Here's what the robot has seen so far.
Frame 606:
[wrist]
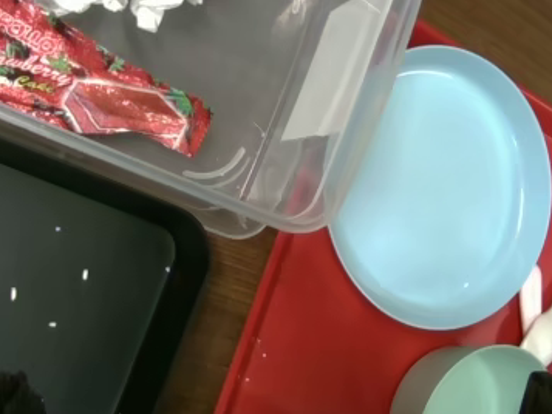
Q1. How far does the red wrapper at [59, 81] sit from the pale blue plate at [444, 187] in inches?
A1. 10

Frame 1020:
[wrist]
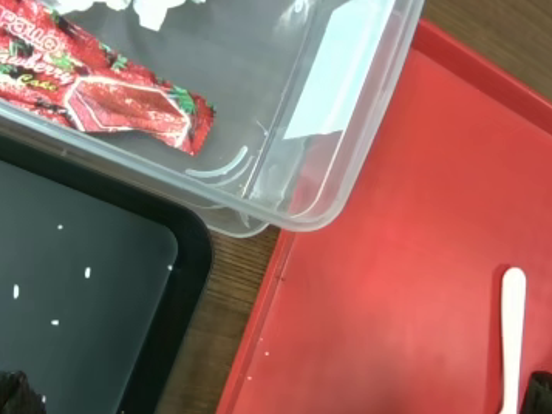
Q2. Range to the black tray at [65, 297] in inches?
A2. 10

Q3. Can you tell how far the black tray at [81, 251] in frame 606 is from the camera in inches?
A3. 10

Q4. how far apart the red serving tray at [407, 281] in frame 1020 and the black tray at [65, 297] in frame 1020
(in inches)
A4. 8

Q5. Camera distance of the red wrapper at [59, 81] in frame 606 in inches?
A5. 10

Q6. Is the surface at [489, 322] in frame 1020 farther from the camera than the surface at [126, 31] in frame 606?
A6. yes

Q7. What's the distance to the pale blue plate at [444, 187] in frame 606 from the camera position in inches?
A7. 14

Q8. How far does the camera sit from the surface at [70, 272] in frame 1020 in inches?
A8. 10

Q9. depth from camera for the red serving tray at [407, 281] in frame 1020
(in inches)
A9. 13

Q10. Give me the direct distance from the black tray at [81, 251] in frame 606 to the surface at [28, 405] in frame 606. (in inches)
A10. 7

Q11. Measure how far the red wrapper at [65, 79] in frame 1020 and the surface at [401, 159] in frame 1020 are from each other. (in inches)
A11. 8

